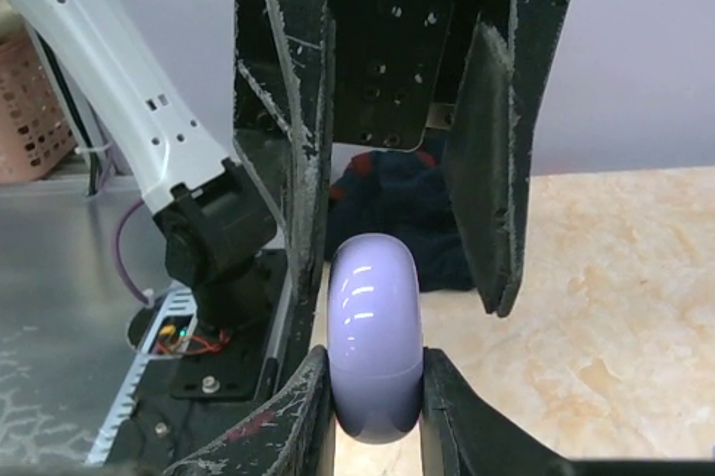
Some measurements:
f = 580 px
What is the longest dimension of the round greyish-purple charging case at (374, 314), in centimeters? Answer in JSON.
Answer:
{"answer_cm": 4.6}
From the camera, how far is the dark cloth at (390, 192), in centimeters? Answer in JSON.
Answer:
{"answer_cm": 57.4}
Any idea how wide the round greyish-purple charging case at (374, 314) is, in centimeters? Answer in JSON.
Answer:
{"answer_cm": 1.9}
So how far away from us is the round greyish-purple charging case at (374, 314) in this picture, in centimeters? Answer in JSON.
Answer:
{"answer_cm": 11.8}
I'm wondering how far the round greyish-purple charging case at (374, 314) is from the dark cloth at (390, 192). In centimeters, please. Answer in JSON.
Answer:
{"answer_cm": 46.5}
